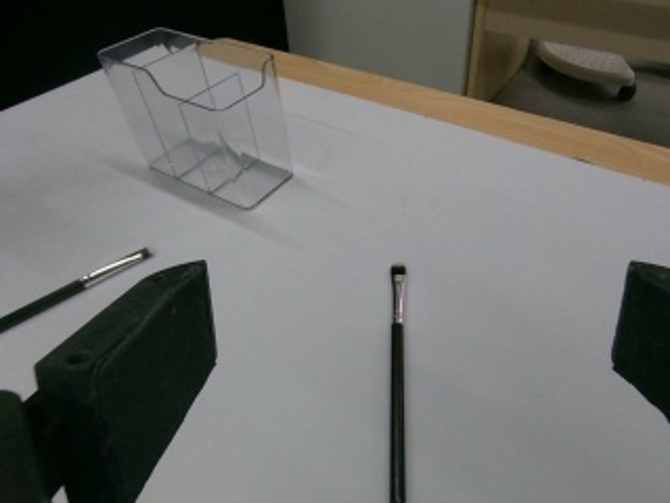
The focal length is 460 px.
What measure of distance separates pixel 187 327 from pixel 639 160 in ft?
1.48

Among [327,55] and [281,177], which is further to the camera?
[327,55]

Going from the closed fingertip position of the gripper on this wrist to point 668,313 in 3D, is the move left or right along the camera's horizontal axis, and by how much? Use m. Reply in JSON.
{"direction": "right", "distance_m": 0.041}

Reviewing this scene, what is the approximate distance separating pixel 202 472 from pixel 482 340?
16.2cm

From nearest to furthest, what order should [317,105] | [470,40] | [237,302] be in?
[237,302], [317,105], [470,40]

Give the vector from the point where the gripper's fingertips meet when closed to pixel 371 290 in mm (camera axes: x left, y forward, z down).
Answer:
(-6, 181, 18)

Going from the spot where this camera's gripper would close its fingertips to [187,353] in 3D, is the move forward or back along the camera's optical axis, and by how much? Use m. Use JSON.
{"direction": "back", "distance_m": 0.028}

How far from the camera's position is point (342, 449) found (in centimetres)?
22.2

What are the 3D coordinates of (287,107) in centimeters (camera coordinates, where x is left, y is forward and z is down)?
(4.8, 47.8, -14.9)

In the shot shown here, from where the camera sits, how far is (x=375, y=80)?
21.65 inches

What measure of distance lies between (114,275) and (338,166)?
19.2 centimetres

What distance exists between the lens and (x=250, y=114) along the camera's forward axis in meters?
0.32

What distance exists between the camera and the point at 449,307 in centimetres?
27.7

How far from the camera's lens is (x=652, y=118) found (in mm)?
1475

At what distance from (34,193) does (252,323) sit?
0.25 m

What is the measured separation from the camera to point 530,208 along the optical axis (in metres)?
0.33

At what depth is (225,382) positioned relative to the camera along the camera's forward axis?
0.26 metres

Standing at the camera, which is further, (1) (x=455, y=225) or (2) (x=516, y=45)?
(2) (x=516, y=45)

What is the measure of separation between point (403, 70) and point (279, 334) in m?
1.49

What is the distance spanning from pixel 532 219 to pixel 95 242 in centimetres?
32.4

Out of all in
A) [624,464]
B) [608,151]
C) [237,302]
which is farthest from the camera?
[608,151]

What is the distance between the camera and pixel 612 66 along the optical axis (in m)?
1.55

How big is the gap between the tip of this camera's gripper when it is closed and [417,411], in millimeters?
145

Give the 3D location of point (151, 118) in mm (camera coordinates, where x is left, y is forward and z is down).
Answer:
(138, 356, -101)

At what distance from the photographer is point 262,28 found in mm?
1423

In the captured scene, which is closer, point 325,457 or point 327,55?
point 325,457

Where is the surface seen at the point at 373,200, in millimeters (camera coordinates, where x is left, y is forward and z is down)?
(-31, 358, -40)
